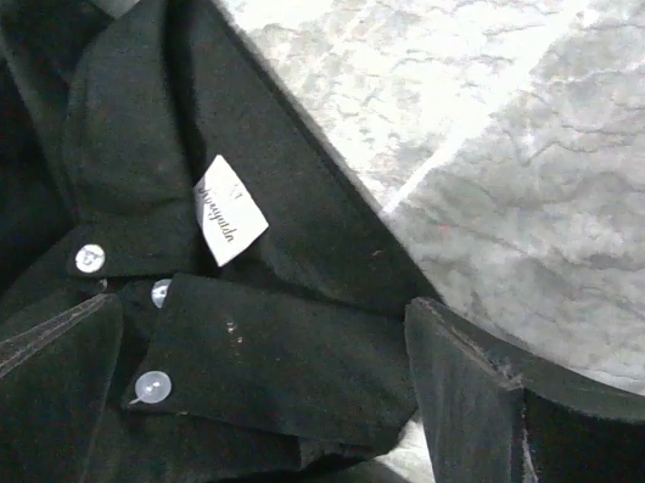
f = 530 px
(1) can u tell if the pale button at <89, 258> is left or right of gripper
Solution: Left.
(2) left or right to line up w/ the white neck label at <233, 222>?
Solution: Left.
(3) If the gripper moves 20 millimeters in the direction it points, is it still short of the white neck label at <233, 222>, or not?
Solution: Yep.
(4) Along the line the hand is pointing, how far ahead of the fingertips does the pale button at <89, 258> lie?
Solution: 46 millimeters.
